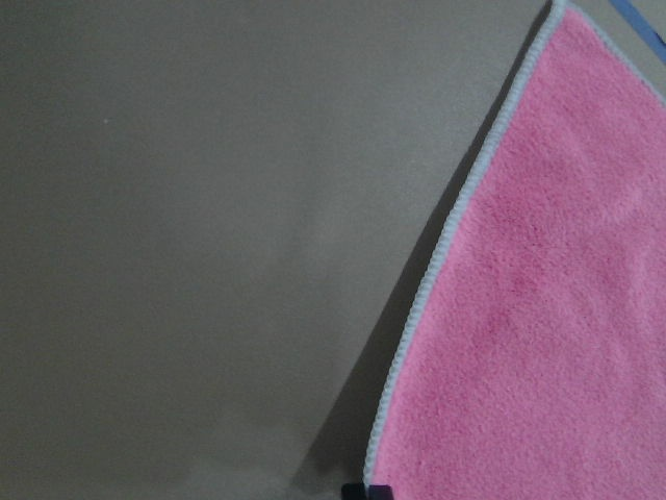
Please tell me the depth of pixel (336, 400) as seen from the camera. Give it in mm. I'd estimate 176 millimeters.
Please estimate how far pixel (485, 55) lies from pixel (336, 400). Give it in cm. About 15.5 centimeters apart.
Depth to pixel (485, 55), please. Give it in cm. Close to 20.6 centimeters.
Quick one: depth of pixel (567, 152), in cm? Depth: 21.6 centimeters.
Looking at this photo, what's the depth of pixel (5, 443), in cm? Approximately 13.9 centimeters.
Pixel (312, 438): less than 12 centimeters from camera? No
